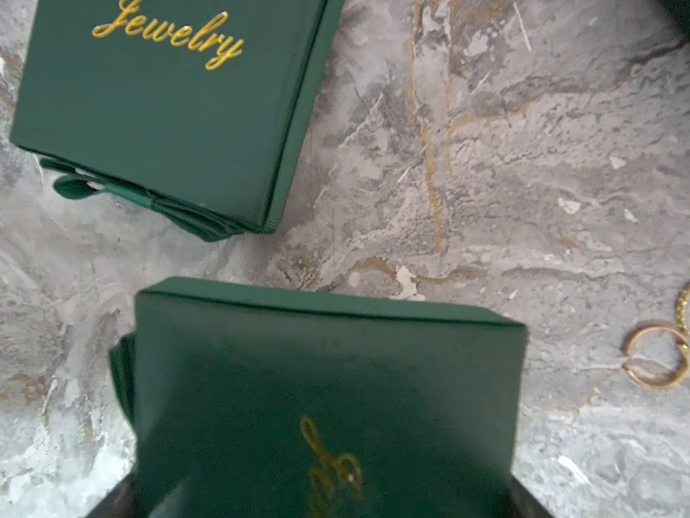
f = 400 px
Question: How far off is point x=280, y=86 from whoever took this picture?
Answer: 11.0 cm

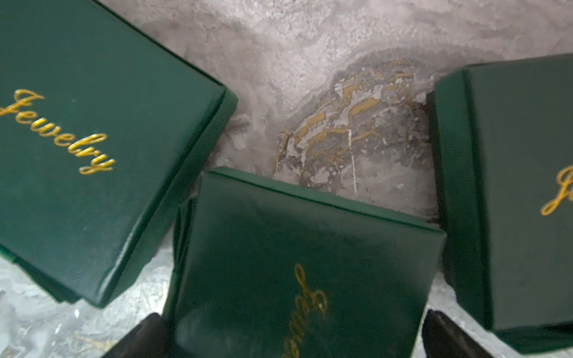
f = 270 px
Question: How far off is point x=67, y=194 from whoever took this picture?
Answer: 9.6 cm

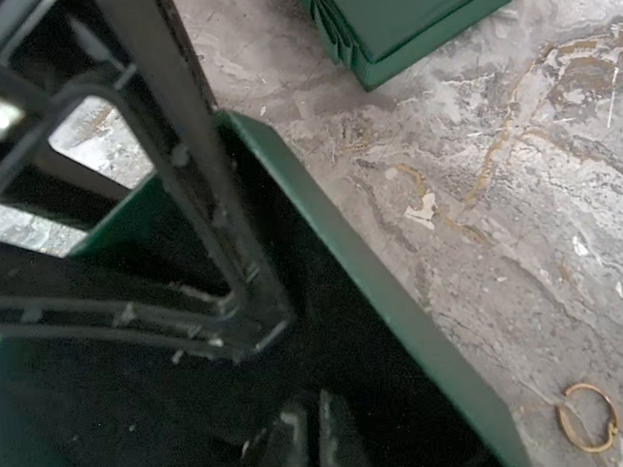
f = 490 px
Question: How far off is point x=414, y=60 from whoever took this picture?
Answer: 19.3 cm

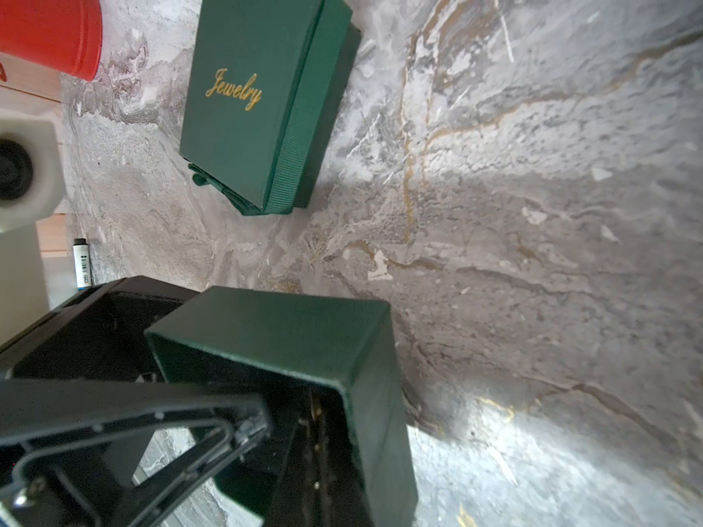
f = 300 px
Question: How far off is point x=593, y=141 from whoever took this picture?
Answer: 10.0 cm

